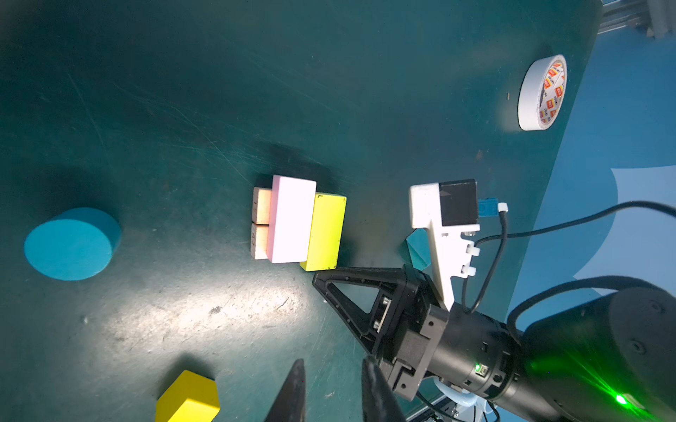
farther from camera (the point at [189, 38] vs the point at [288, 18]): The point at [288, 18]
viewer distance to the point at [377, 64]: 21.4 centimeters
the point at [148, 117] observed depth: 14.1 centimeters
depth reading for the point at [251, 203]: 18.6 centimeters
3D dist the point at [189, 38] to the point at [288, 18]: 6.8 centimeters
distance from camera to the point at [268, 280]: 21.0 centimeters
